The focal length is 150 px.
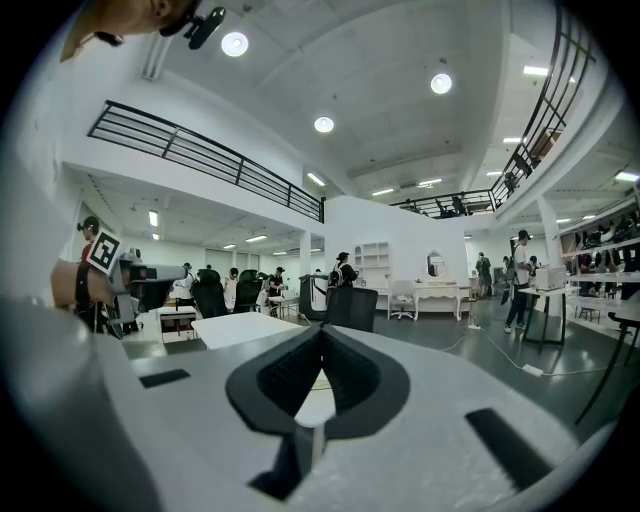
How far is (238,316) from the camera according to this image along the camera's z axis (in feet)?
3.775

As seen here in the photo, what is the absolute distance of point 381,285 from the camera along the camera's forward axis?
358.0cm

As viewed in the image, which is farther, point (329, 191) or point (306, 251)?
point (329, 191)

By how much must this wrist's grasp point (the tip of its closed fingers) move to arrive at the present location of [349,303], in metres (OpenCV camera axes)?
(0.265, 0.436, 1.215)

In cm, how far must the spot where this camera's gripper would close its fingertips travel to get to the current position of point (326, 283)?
353.6

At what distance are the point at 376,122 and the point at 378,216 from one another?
11.451 ft

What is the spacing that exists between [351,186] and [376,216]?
14.101ft

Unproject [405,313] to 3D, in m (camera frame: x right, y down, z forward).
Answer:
(2.013, 1.515, 3.168)

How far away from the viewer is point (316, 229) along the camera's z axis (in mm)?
4808

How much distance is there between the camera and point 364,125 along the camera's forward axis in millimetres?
4295

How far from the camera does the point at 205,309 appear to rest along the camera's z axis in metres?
1.257

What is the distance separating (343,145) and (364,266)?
492.2 centimetres

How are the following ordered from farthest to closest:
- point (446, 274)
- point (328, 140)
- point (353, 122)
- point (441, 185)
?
point (441, 185)
point (328, 140)
point (353, 122)
point (446, 274)

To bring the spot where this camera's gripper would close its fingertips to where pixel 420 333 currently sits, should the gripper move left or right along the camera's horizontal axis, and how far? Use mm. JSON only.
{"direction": "right", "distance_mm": 1779}

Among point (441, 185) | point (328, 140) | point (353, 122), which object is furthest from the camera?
point (441, 185)

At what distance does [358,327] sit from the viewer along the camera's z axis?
3.728ft

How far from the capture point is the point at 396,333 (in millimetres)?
2361

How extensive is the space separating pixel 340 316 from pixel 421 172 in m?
7.869

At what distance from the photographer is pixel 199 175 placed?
2096 mm

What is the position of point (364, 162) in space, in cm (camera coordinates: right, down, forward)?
(197.2, -403.0, 617.2)

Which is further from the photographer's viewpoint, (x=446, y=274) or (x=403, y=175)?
(x=403, y=175)

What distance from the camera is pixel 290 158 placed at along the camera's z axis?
14.963 ft

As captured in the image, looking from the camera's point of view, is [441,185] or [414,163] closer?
[414,163]

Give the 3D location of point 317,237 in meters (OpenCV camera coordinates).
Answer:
(-0.137, -0.451, 5.210)

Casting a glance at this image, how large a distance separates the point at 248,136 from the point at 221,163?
145.3 centimetres

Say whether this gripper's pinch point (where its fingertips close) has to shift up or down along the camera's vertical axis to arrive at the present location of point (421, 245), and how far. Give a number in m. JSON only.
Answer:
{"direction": "up", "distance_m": 0.173}

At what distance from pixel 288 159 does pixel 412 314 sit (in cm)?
577.7
